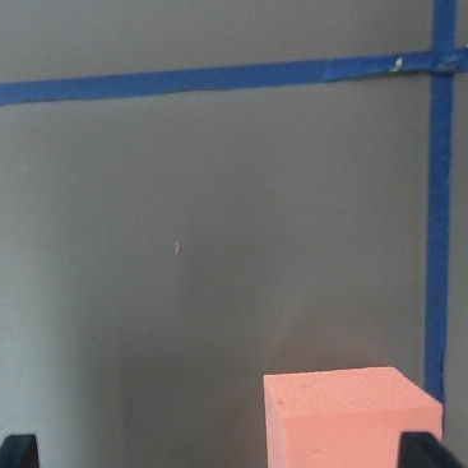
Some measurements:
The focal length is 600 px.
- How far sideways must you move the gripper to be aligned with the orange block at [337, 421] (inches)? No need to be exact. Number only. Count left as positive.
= -2
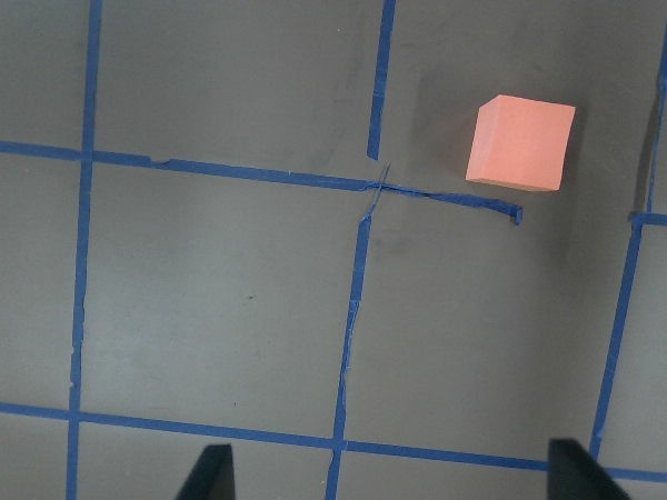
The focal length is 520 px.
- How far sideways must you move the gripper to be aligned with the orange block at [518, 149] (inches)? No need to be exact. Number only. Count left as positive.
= -4
